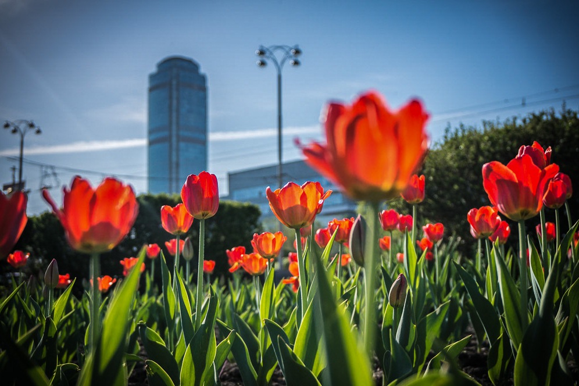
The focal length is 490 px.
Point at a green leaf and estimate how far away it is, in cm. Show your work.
Location: (481, 306)
Edge pixels: (456, 263), (497, 338)
Size in the image = sqrt((497 - 456)^2 + (338 - 263)^2) = 85 px
Physical size ≈ 11.0 cm
Distance = focal length * physical size / size in the image = 490 * 11.0 / 85 = 63.4 cm
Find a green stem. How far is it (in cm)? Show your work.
Location: (371, 277)
Edge pixels: (370, 356), (374, 202)
Size in the image = sqrt((374 - 370)^2 + (356 - 202)^2) = 154 px
Physical size ≈ 10.4 cm
Distance = focal length * physical size / size in the image = 490 * 10.4 / 154 = 33.1 cm
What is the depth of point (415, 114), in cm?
30.0
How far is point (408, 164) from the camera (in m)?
0.305
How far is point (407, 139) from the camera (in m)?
0.302
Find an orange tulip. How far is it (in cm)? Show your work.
Location: (370, 146)
Edge pixels: (311, 165), (424, 131)
Size in the image = sqrt((424 - 311)^2 + (165 - 131)^2) = 118 px
Physical size ≈ 7.4 cm
Distance = focal length * physical size / size in the image = 490 * 7.4 / 118 = 30.7 cm
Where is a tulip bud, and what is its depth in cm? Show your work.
Location: (357, 240)
Edge pixels: (357, 264), (358, 214)
Size in the image = sqrt((358 - 357)^2 + (264 - 214)^2) = 50 px
Physical size ≈ 5.3 cm
Distance = focal length * physical size / size in the image = 490 * 5.3 / 50 = 51.9 cm
